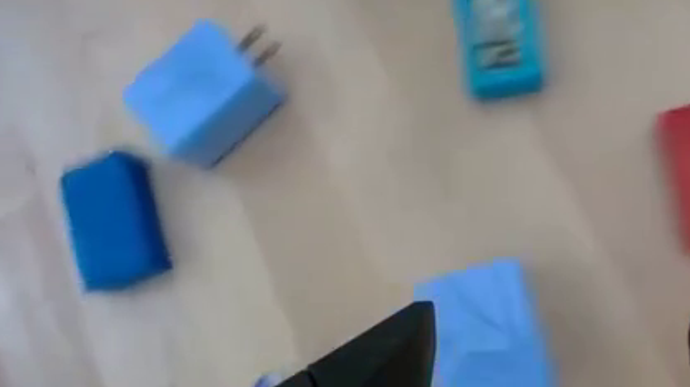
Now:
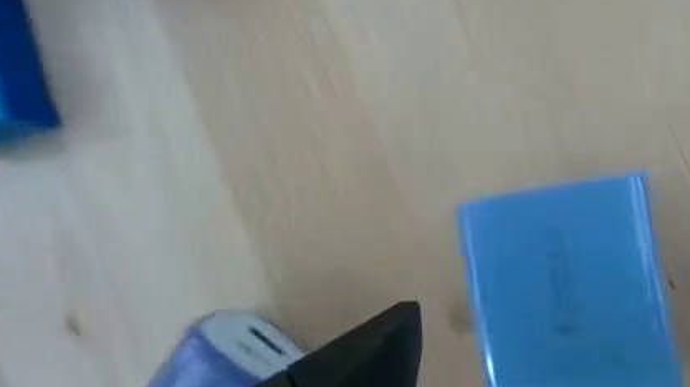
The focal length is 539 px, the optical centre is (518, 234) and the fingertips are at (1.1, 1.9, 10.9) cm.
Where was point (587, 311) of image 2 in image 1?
[497, 336]
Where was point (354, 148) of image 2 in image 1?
[353, 261]
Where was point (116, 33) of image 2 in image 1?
[211, 211]
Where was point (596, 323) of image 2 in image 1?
[502, 344]
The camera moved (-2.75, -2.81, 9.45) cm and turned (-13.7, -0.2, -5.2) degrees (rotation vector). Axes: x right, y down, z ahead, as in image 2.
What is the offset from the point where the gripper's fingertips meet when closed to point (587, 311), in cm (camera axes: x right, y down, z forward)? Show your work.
Same point in image 1: (497, 336)
Lens distortion: small
With the camera's turn undone = (497, 336) rotated by (13.7, 0.2, 5.2) degrees = (496, 204)
Disparity in y = 204 - 311 = -107 px
Pixels from centre = 204 - 234 = -30 px
Depth = (focal length × move down - pixels from centre × move ahead) / disparity = (539 × (-2.81) - (-30) × 9.45) / (-107) = (-1514.59 - (-283.5)) / (-107) = -1231.09 / (-107) = 11.5 cm
Right of the camera = (x - centre x) × depth / focal length = (587 - 518) × 11.5 / 539 = 1.5 cm
Down from the camera = (y - centre y) × depth / focal length = (311 - 234) × 11.5 / 539 = 1.6 cm
From the fingertips = (right, down, depth) - fingertips = (1.5, 1.6, 11.5) - (1.1, 1.9, 10.9) = (0.4, -0.3, 0.6) cm
Between the fingers? maybe
